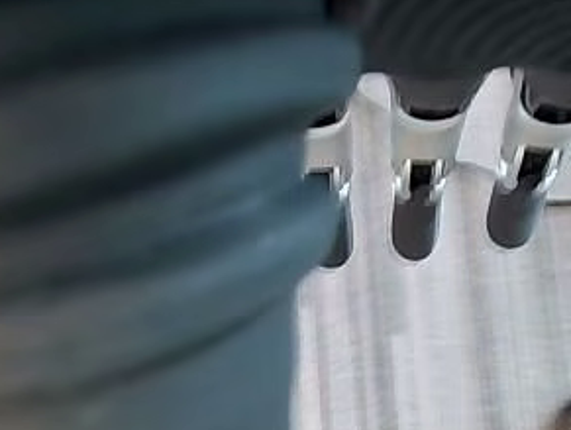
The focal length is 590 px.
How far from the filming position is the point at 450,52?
0.251 feet

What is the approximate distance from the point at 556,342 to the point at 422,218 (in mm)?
411

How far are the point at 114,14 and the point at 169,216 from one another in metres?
0.01

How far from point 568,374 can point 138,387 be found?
0.53m

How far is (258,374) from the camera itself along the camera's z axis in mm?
63

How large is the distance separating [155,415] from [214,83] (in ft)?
0.10

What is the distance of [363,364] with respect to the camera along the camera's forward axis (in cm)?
60.9

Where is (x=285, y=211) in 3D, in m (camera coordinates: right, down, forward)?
(0.000, 0.000, 0.059)

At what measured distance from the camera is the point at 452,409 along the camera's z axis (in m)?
0.55

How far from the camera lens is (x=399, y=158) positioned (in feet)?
0.51

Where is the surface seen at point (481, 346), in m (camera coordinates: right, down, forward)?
(0.190, 0.126, 0.547)

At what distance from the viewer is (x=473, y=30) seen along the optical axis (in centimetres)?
7.3

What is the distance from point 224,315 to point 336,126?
0.252 feet

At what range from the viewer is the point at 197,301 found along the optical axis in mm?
55

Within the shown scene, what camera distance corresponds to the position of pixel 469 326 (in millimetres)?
558

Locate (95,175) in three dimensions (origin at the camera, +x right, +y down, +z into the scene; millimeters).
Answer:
(-14, -3, 49)

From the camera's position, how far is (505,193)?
0.18 metres

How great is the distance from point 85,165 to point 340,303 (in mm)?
607
